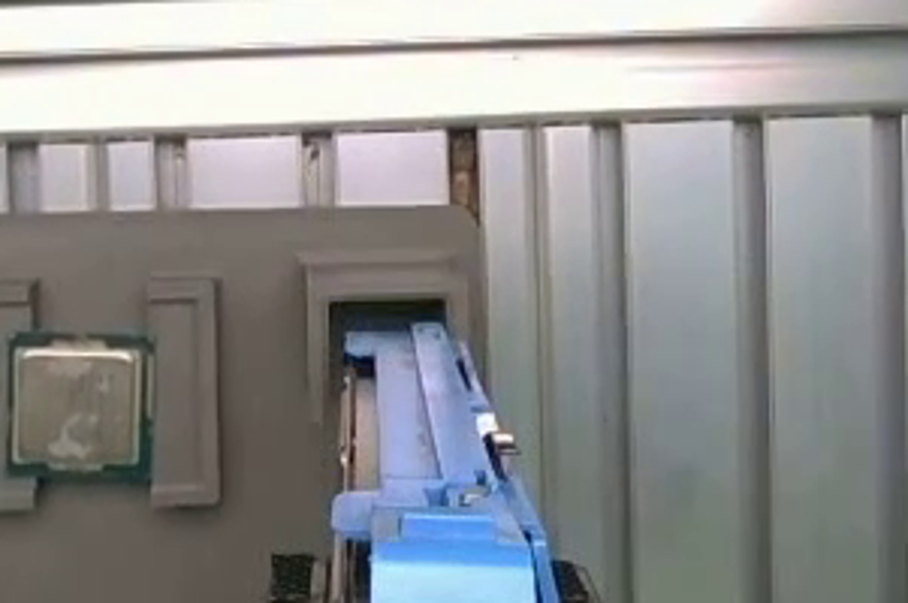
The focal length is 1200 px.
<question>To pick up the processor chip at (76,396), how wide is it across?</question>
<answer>3.5 cm</answer>
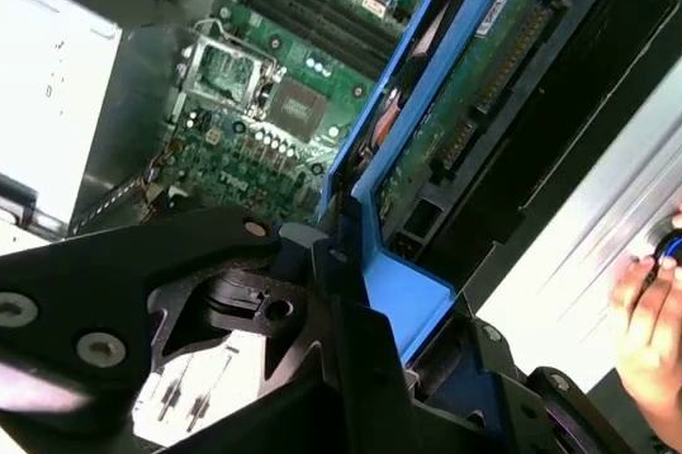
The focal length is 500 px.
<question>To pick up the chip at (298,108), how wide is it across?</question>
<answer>4.1 cm</answer>
